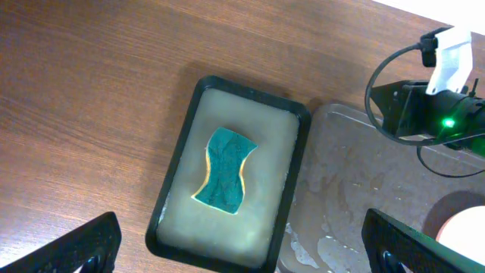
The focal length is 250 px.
### Would moving the gripper 10 cm in its pointing direction leave it still before the narrow dark tray at pixel x=176, y=164?
Yep

### Should the hand be moved left or right to match up with the narrow dark tray at pixel x=176, y=164?
Left

